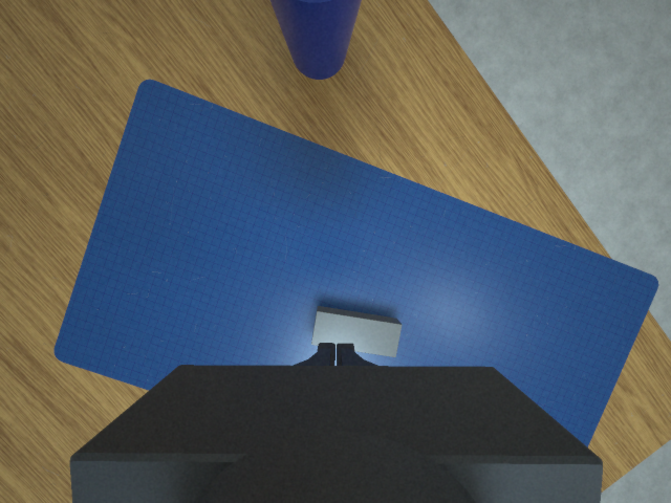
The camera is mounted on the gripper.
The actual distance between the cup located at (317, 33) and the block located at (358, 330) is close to 10.3 inches.
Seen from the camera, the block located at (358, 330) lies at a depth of 10.8 inches.
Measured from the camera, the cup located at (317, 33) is 7.9 inches away.
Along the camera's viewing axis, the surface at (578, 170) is 36.7 inches out.
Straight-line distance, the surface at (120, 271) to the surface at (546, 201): 18.7 inches.
